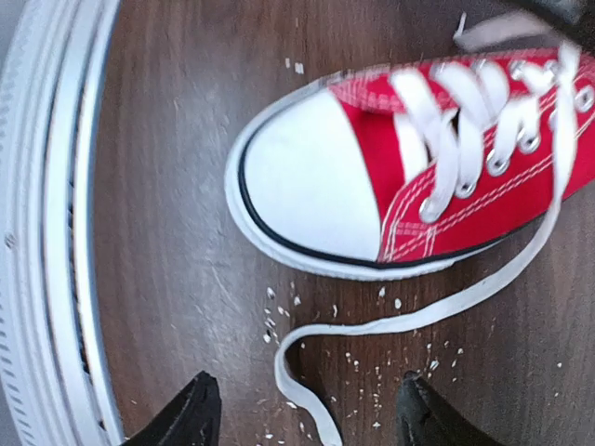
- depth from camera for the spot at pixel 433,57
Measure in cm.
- Approx. 14.9 centimetres
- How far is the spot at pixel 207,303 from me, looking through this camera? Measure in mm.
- Approx. 149 millimetres
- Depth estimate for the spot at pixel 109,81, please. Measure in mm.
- Approx. 161 millimetres
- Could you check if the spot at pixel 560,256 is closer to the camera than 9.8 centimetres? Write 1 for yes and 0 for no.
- 0
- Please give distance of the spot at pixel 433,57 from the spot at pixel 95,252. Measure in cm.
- Approx. 22.2 centimetres
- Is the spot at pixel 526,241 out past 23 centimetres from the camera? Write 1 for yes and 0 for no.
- 0
